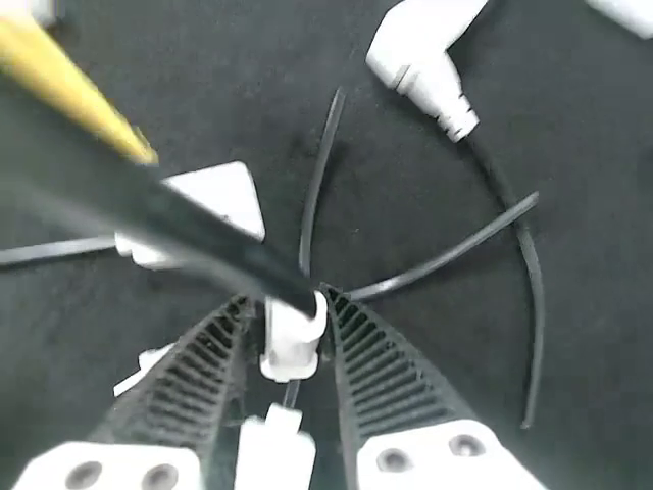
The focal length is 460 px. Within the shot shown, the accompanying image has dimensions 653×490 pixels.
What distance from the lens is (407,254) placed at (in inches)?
7.76

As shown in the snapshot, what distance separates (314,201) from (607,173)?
0.436ft

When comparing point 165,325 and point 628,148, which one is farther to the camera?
point 628,148

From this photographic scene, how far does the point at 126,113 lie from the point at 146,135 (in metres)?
0.014

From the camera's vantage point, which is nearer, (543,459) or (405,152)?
(543,459)

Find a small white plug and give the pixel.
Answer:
[293, 342]

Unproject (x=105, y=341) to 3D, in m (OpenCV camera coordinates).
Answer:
(-0.085, 0.041, 0.185)

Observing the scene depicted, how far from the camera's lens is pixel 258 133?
0.209 meters

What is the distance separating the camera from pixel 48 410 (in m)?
0.178

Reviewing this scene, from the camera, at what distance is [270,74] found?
216 millimetres

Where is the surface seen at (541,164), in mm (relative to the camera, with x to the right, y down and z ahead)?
(99, -33, 210)

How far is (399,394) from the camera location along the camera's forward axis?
9.1cm

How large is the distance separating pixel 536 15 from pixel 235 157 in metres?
0.164

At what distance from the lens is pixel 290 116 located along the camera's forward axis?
0.211 metres

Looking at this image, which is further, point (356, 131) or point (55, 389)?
point (356, 131)

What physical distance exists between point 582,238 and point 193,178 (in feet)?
0.548

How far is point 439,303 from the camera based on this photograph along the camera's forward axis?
0.192 meters

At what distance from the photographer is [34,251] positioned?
0.193 m
